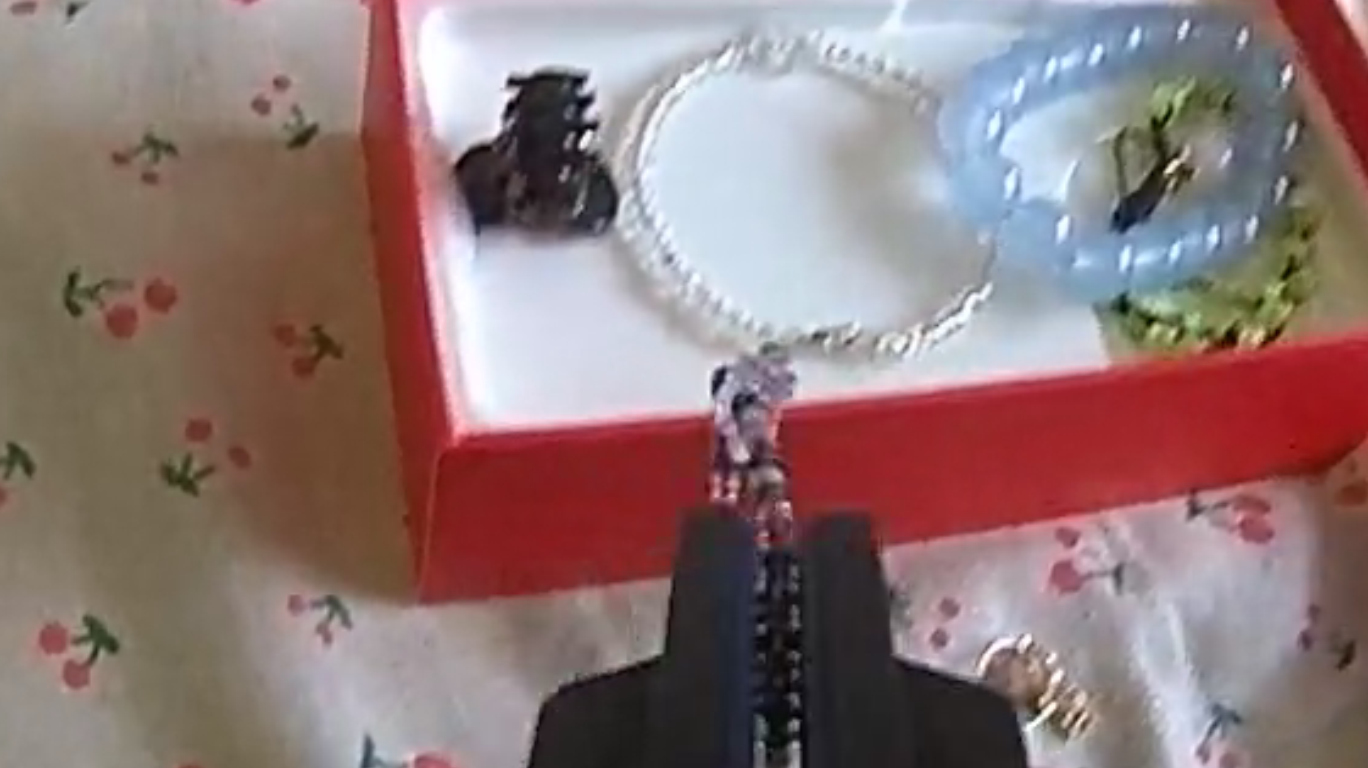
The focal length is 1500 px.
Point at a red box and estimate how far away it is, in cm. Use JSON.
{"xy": [513, 510], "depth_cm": 19.9}
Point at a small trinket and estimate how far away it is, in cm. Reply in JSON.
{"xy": [540, 169], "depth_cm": 21.5}
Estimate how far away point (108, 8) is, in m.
0.26
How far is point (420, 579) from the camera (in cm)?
21.6
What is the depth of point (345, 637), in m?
0.21
